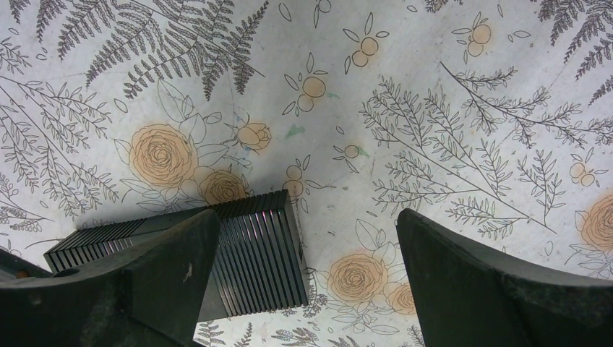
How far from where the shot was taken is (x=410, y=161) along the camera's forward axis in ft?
0.618

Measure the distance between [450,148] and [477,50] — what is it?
0.181ft

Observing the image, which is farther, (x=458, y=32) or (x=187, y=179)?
(x=187, y=179)

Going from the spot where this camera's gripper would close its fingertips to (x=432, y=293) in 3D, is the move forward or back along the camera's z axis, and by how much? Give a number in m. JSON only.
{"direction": "back", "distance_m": 0.042}

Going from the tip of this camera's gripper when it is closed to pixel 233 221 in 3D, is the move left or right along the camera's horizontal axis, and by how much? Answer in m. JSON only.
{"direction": "left", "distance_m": 0.040}

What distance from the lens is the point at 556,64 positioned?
0.566ft

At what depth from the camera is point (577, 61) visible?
17.2cm

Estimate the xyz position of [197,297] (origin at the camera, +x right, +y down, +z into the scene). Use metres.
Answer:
(-0.044, 0.047, 0.122)

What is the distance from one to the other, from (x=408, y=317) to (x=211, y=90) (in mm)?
201

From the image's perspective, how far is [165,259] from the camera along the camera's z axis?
9.5 centimetres

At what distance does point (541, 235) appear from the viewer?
204 millimetres

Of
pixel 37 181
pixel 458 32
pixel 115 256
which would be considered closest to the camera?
pixel 115 256

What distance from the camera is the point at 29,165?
186 millimetres

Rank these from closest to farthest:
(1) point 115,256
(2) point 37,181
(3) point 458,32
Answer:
(1) point 115,256 → (3) point 458,32 → (2) point 37,181

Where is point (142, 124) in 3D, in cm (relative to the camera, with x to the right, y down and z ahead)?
(-9.6, -3.0, 18.0)

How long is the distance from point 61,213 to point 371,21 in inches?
8.64

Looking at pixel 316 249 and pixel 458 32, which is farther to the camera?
pixel 316 249

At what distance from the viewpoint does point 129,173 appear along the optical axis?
0.618ft

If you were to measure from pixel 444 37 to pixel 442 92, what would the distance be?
0.029 m

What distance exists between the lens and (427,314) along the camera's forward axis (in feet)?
0.372

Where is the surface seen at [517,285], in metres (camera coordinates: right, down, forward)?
(0.043, 0.022, 0.064)

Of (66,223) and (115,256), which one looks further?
(66,223)

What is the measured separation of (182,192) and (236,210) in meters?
0.042

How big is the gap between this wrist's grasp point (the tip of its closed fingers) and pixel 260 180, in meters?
0.053

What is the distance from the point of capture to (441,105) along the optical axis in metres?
0.179

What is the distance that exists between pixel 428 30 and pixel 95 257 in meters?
0.223

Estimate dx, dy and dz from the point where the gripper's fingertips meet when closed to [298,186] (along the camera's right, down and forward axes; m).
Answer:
(-0.006, -0.013, 0.043)
